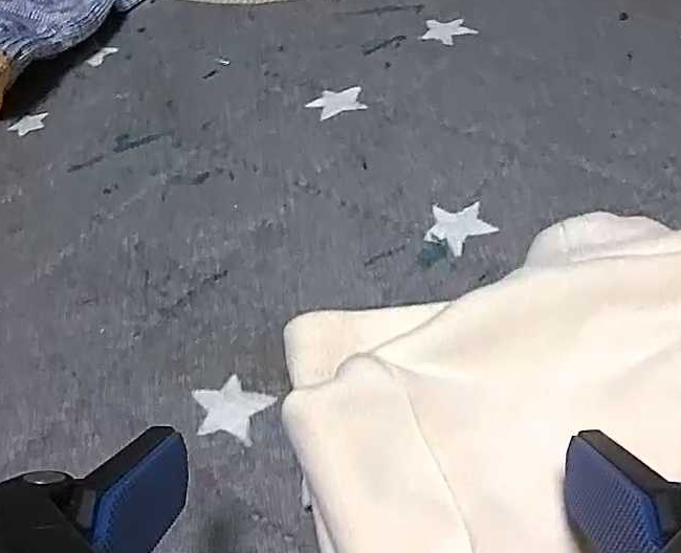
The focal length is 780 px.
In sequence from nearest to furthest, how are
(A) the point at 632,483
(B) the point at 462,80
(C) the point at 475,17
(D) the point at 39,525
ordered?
(D) the point at 39,525 → (A) the point at 632,483 → (B) the point at 462,80 → (C) the point at 475,17

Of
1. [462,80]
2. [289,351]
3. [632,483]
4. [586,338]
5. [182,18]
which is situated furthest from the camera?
[182,18]

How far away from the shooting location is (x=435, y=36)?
1.115 ft

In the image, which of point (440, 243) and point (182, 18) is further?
point (182, 18)

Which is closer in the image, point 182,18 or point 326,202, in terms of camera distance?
point 326,202

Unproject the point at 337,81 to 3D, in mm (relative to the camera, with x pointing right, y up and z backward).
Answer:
(-1, 83, -325)

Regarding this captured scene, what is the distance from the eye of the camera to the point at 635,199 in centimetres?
25.1

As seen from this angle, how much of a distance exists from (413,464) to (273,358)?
0.070 meters

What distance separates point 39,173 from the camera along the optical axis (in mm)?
317

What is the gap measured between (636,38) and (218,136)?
0.188m

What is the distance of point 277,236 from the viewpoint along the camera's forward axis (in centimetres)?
26.6

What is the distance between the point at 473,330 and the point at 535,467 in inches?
1.54

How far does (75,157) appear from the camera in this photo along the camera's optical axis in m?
0.320

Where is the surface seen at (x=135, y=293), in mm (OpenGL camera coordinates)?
(-69, -6, -258)

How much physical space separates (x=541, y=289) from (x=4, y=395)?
0.170 metres

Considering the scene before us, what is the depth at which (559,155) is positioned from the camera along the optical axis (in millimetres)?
272

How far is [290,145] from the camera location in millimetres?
299

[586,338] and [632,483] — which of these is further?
[586,338]

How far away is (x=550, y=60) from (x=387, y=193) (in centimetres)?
10.5

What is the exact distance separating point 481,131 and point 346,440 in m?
0.155

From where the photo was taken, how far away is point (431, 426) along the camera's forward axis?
179 mm

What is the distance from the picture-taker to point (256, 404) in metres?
0.220

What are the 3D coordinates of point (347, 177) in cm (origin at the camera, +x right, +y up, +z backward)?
(0.2, 3.6, -28.1)
